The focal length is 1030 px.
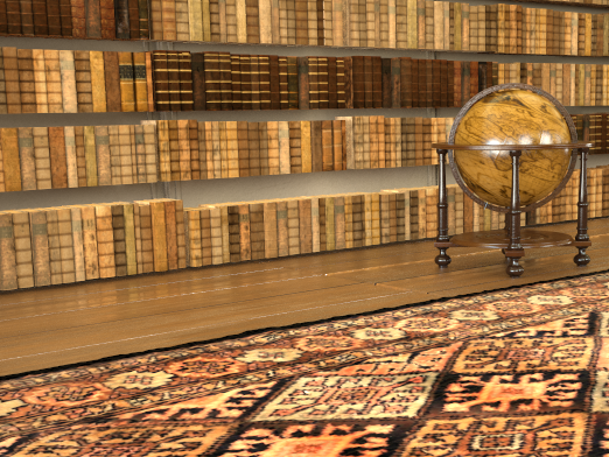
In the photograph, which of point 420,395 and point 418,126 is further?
point 418,126

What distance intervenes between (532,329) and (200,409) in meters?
2.18

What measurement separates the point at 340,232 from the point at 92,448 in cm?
548

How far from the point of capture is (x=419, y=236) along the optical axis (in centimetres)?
981

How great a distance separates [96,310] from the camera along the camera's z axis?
681 cm

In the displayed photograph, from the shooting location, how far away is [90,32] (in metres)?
8.19

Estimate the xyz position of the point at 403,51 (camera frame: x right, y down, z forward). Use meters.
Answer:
(1.02, -1.82, 10.78)

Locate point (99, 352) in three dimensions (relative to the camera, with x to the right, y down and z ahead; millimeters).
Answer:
(-1085, 665, 5599)

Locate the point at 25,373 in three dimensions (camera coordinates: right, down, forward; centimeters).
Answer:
(-134, 70, 510)

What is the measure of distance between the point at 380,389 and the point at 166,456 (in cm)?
114

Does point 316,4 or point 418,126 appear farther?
point 418,126

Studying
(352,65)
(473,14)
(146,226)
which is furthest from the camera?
(473,14)

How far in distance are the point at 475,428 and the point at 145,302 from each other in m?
3.57

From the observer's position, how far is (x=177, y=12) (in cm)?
862

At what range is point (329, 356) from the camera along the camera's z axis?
5221 millimetres

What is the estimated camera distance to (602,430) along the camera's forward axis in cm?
384

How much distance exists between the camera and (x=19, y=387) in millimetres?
4837

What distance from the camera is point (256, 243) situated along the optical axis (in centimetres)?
869

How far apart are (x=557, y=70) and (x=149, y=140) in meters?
5.04

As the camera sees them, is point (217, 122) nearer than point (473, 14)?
Yes

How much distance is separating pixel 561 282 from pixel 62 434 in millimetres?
4137

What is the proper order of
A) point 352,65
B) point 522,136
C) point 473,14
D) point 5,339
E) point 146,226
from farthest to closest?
1. point 473,14
2. point 352,65
3. point 146,226
4. point 522,136
5. point 5,339

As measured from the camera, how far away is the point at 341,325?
594 cm
